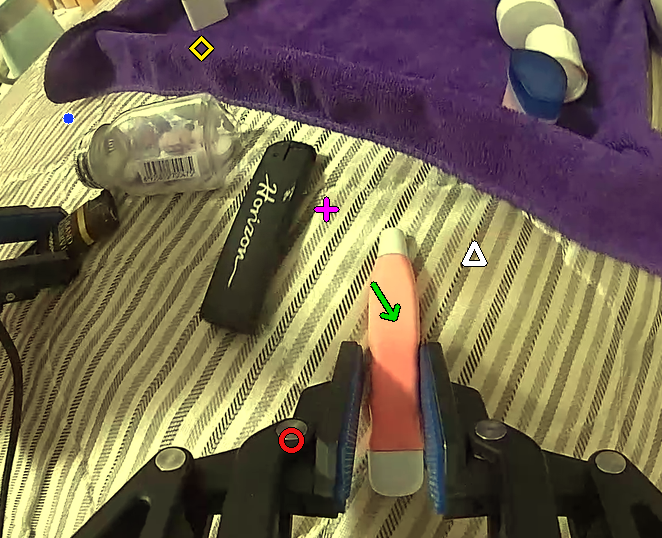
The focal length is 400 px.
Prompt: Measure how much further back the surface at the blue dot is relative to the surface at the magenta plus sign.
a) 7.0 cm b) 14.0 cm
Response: a

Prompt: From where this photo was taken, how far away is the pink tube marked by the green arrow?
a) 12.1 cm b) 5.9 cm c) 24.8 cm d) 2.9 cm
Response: a

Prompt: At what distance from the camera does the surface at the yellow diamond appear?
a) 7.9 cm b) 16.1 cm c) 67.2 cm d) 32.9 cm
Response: b

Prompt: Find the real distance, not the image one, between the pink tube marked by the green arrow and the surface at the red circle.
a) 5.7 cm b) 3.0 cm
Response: a

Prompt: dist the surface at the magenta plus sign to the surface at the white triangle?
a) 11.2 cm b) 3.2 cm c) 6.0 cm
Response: c

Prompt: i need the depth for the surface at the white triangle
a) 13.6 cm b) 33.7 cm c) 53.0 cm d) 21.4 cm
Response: a

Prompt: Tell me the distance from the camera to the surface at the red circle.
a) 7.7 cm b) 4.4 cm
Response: a

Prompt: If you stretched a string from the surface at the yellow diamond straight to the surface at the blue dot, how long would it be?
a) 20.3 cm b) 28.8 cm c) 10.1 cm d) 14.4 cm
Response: d

